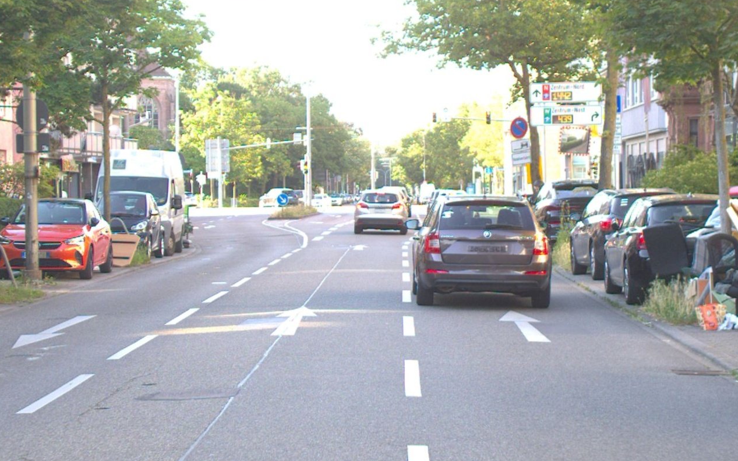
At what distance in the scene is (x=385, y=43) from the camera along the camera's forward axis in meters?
54.6

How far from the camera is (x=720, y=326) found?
21990 millimetres

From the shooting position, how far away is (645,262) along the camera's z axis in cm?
2681

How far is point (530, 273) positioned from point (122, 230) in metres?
14.7

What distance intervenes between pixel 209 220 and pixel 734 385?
43890mm

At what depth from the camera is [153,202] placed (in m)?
46.9

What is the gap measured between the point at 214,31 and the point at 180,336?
65.6ft

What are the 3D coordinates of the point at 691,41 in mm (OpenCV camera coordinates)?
(3719, -2169, 23206)

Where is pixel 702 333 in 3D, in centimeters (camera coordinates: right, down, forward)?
(363, 112, 2192)

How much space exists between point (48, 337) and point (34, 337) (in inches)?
10.2

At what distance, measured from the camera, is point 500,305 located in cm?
2642

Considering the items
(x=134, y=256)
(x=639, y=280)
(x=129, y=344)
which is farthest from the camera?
(x=134, y=256)

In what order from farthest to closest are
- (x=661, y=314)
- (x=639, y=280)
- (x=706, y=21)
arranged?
1. (x=639, y=280)
2. (x=661, y=314)
3. (x=706, y=21)

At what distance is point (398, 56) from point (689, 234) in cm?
3244

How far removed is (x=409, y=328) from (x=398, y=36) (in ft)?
108

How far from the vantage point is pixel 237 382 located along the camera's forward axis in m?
16.0

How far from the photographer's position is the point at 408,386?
623 inches

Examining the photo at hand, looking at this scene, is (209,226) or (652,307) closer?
(652,307)

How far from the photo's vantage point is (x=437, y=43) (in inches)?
2068

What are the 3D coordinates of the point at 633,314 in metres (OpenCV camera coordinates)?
(3.35, 1.05, 25.45)

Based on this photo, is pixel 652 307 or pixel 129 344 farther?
pixel 652 307

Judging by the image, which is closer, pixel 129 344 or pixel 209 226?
pixel 129 344

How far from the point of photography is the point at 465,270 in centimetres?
2468
